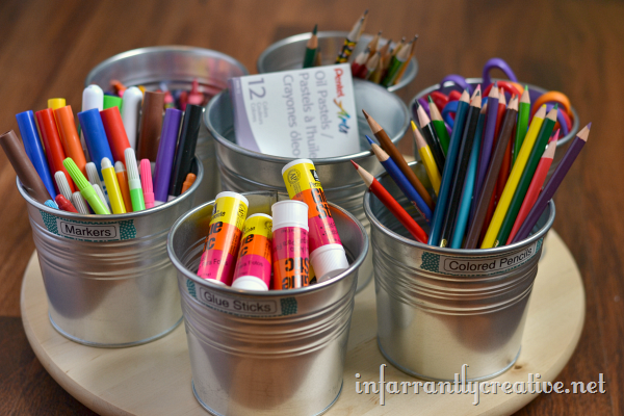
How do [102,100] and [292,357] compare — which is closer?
[292,357]

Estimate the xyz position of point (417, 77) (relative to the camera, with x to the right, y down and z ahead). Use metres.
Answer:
(0.16, -0.20, 0.97)

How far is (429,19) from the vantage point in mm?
1135

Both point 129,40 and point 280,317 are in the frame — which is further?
point 129,40

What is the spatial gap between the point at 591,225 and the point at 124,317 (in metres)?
0.51

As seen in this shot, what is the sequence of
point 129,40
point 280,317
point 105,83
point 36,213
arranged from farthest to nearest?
point 129,40
point 105,83
point 36,213
point 280,317

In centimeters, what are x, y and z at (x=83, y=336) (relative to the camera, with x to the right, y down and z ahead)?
(-18, 10, 49)

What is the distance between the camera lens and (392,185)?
0.50m

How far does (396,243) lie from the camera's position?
419 mm

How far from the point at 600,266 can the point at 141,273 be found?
456 mm

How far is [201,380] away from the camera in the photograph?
429 millimetres

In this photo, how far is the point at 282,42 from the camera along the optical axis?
0.71 meters

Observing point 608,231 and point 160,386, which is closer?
point 160,386

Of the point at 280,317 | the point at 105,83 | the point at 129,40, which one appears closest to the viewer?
the point at 280,317

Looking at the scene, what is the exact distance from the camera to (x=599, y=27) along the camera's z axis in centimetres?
113

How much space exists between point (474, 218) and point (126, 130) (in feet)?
0.93

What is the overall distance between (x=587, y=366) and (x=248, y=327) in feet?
1.04

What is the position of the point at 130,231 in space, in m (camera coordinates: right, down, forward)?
(-0.13, 0.02, 0.44)

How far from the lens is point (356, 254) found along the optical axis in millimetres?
432

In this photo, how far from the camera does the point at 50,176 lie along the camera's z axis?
476 millimetres

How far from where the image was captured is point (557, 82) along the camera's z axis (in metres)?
0.98

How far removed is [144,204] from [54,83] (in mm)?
522

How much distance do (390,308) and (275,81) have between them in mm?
218
